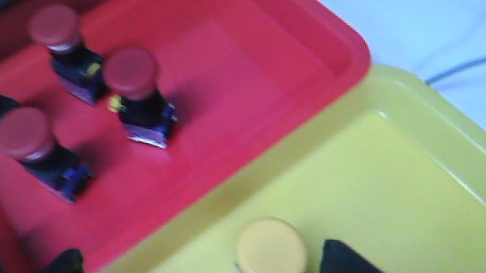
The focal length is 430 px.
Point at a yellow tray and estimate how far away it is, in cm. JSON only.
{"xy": [382, 175], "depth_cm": 33.5}
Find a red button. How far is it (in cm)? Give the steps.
Pixel: (131, 68)
Edge pixels: (104, 69), (157, 76)
Size in the image = √((157 − 104)² + (76 − 69)²) = 53 px
Real size ≈ 3.9 cm
Distance from the camera = focal length × real size / size in the image = 430 × 3.9 / 53 = 31.6 cm
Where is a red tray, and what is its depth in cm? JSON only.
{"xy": [253, 57], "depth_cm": 40.0}
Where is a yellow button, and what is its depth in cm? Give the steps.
Pixel: (271, 252)
Edge pixels: (238, 258), (304, 248)
Size in the image = √((304 − 238)² + (258 − 248)²) = 67 px
Real size ≈ 3.7 cm
Distance from the camera = focal length × real size / size in the image = 430 × 3.7 / 67 = 23.7 cm
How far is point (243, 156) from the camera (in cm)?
32.1
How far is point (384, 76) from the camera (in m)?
0.34
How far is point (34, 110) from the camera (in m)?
0.30
